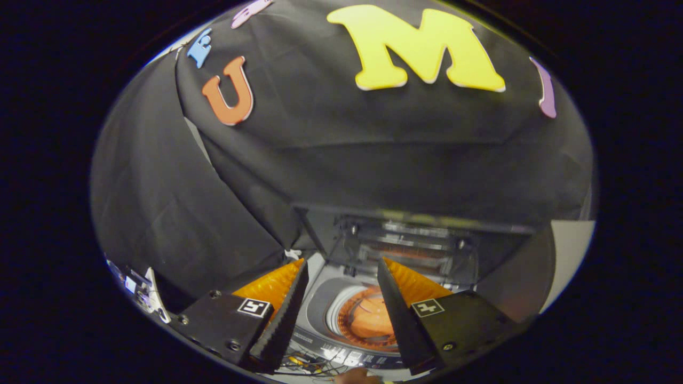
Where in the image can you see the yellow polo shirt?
This image doesn't seem to have a yellow polo shirt in it.
